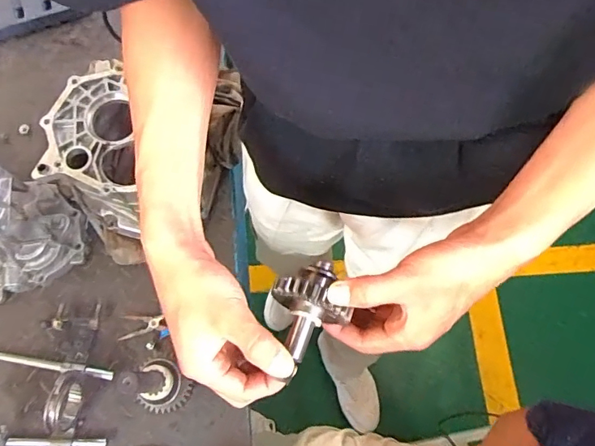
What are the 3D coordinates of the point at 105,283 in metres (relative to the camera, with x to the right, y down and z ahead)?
(-0.291, 0.092, 0.693)

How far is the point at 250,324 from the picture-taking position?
1.021 ft

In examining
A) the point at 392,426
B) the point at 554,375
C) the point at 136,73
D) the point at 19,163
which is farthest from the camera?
the point at 554,375

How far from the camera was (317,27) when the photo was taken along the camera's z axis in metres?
0.29

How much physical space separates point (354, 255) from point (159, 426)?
1.193 ft

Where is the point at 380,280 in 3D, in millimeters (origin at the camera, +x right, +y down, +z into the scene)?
(55, 38, 318)

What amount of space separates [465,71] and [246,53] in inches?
5.84

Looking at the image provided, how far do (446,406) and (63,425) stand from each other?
0.99 meters

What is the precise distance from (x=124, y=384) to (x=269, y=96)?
0.32m

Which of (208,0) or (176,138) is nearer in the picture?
(208,0)

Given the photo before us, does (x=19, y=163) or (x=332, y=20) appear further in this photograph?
(x=19, y=163)

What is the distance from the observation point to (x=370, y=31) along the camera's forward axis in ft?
0.96

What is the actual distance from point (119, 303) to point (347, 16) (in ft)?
1.83

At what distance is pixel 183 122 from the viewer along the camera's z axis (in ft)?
1.19

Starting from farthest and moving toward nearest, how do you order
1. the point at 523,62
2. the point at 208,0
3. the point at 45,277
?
the point at 45,277, the point at 523,62, the point at 208,0

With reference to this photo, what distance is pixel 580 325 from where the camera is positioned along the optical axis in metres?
1.47

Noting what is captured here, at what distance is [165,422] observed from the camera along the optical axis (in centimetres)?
64.4

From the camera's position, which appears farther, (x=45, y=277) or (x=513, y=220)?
(x=45, y=277)

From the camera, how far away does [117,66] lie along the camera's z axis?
60.6cm

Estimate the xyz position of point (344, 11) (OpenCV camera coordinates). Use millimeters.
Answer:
(27, -125, 280)

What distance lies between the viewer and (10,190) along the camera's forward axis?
0.65 metres

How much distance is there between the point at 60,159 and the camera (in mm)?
568

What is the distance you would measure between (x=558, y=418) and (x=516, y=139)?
0.36 m
